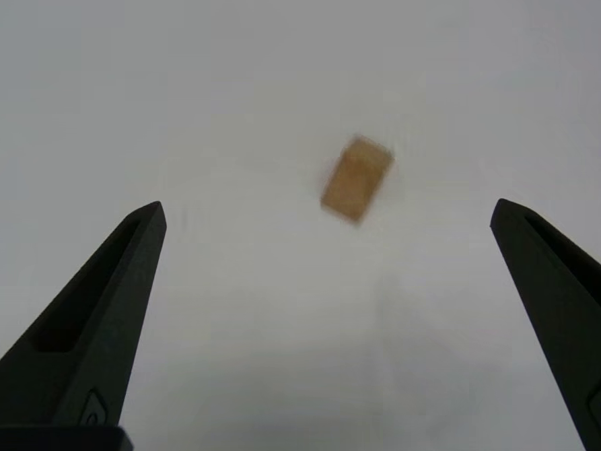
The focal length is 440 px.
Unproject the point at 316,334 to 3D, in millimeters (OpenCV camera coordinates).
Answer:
(8, 58, 230)

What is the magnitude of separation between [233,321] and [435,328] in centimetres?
10.8

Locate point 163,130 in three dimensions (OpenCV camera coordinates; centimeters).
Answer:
(-8.0, -5.5, 25.3)

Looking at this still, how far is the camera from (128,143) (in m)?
0.251

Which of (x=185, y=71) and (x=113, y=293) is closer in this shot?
(x=113, y=293)

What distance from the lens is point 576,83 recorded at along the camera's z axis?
0.262 meters

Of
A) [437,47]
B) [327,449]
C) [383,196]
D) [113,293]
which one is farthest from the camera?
[437,47]

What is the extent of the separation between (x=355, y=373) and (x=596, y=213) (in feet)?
0.541

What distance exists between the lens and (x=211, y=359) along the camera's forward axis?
226mm

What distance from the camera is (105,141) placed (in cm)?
25.1

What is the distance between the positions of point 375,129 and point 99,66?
0.169 metres

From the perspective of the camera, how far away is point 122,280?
3.49 inches

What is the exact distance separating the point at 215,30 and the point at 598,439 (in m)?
0.269

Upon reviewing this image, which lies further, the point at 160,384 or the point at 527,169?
the point at 527,169

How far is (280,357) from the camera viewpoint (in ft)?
0.745

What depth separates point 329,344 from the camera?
22.8 centimetres

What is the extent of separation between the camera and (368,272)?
0.237m

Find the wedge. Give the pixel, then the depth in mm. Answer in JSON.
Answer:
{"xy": [357, 179], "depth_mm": 229}
